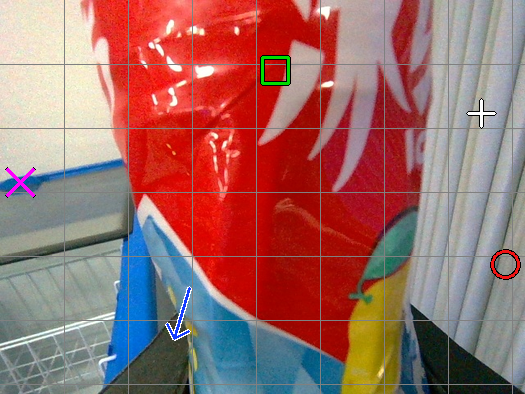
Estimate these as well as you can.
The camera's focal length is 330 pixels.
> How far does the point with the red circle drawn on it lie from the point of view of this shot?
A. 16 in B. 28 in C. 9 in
A. 16 in
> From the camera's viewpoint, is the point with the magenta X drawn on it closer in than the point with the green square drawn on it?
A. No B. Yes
A. No
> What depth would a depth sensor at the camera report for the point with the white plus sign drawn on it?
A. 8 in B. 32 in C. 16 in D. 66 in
C. 16 in
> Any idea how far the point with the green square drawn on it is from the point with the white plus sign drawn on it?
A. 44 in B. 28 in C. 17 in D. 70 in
C. 17 in
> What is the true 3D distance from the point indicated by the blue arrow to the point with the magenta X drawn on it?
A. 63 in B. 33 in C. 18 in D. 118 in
B. 33 in
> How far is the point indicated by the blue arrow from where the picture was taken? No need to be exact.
3 in
